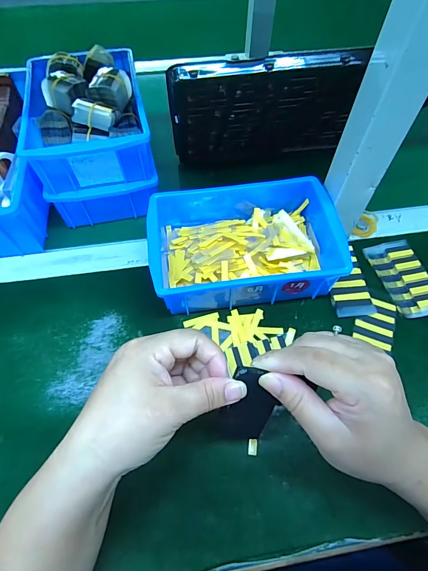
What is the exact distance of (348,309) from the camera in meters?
0.371

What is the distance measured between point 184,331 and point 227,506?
16.8 centimetres

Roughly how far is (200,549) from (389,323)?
28.1 centimetres

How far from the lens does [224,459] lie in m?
0.299

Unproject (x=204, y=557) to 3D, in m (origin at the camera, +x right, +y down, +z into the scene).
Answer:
(-0.007, 0.213, 0.264)

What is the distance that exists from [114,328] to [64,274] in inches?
3.89

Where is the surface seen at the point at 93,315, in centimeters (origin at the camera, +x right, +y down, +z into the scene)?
(-13.4, 3.3, 37.3)

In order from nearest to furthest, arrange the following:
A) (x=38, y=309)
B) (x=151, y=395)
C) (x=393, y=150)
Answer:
(x=151, y=395) < (x=393, y=150) < (x=38, y=309)

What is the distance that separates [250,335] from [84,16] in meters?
0.898

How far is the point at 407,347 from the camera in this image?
350mm

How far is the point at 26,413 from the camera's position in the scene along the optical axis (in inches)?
12.64

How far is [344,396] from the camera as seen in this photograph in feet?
0.618

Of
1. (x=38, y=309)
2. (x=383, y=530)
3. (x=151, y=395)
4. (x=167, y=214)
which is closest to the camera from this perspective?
(x=151, y=395)

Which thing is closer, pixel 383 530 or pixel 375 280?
pixel 383 530

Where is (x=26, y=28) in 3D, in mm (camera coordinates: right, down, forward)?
(-436, -598, 771)

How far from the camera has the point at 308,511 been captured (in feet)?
0.910

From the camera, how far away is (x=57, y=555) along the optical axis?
186mm

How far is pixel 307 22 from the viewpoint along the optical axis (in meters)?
0.636

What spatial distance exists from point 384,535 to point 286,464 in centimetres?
9.0

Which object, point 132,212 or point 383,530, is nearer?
point 383,530

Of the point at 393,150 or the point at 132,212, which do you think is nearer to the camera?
the point at 393,150

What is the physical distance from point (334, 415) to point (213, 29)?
0.945 metres

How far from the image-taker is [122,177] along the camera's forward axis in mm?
385
